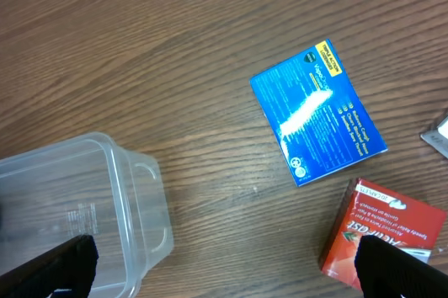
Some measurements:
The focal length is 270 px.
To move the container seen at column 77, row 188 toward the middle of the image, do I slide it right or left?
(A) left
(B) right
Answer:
(B)
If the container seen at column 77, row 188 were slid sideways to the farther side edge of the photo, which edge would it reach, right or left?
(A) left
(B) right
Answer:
(B)
